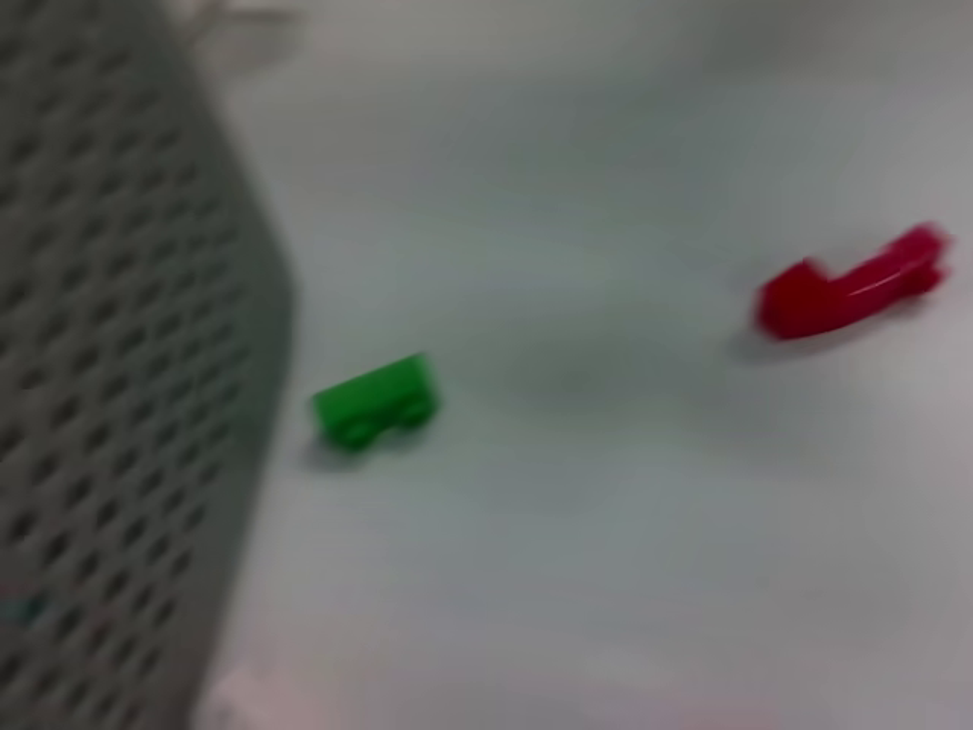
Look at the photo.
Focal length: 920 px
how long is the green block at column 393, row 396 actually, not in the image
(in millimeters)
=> around 30 mm
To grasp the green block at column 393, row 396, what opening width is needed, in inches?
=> I'd put it at 0.6 in.
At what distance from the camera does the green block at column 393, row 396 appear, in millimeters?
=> It's 236 mm away.
